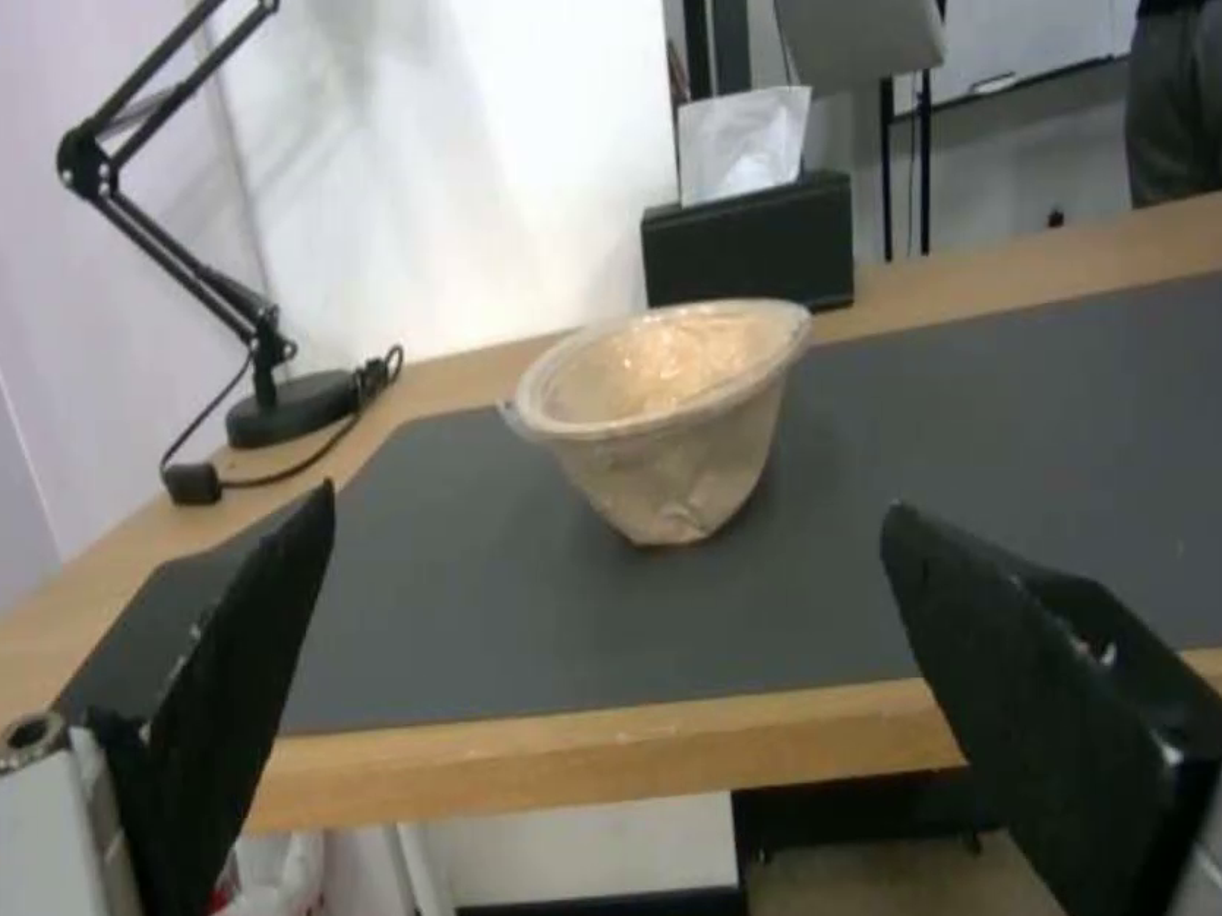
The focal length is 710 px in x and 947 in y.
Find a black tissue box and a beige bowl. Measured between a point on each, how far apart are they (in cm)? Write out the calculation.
Black tissue box: at (779, 242), depth ≈ 66.9 cm
Beige bowl: at (656, 454), depth ≈ 31.8 cm
Offset in the image plane ≈ 24.6 cm
Depth offset = 66.9 - 31.8 = 35.1 cm
Total distance = √(offset in the image plane² + depth offset²) = √(24.6² + 35.1²) = 42.9 cm
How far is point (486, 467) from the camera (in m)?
0.53
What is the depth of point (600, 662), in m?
0.32
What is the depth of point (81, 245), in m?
0.90
